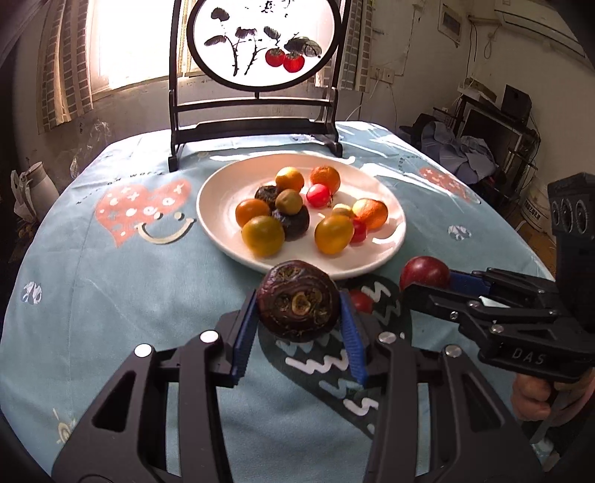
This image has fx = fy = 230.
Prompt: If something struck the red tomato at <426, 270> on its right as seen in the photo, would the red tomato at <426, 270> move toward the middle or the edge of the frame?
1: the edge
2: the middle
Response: 2

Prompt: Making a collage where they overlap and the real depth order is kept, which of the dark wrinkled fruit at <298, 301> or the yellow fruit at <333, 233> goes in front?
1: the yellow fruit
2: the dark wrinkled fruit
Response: 2

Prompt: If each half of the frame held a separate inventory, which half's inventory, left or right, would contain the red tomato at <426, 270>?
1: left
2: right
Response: 2

